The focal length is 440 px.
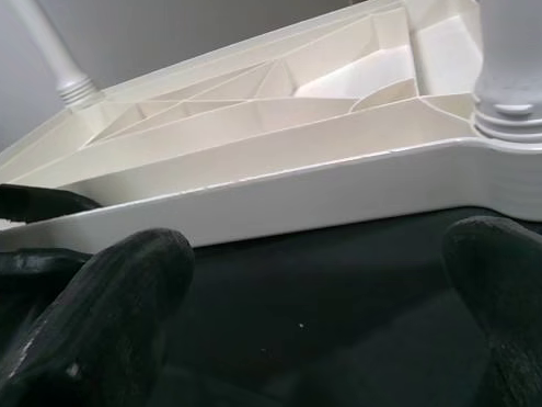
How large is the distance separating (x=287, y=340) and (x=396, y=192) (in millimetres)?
73

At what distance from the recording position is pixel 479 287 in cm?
8.5

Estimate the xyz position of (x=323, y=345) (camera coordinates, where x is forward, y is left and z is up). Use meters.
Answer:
(0.157, -0.019, -0.050)

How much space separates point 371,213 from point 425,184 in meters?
0.027

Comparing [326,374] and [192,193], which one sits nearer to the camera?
[326,374]

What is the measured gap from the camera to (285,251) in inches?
8.08

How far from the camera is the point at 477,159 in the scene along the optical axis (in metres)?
0.160

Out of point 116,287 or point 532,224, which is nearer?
point 116,287

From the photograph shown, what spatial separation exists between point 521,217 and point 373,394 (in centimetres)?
8.6

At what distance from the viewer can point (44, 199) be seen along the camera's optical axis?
283 mm

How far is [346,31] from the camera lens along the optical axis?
1.267 ft

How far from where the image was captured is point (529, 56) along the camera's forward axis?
0.140 m

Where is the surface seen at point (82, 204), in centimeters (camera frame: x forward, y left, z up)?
(28.6, 12.0, -0.1)

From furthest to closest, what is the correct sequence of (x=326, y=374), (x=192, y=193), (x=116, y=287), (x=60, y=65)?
(x=60, y=65), (x=192, y=193), (x=326, y=374), (x=116, y=287)

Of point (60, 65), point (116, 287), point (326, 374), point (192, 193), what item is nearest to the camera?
point (116, 287)

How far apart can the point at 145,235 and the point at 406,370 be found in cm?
9.3

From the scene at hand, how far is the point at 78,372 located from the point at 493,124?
150 mm

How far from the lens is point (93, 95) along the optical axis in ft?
1.798

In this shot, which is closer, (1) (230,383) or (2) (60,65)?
(1) (230,383)

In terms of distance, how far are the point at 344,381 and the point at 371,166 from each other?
8.0cm

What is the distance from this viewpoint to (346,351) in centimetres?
15.2

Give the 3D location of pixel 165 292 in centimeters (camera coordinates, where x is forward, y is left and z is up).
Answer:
(8.7, 2.0, -1.7)

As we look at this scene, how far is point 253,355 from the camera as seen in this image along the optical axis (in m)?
0.164
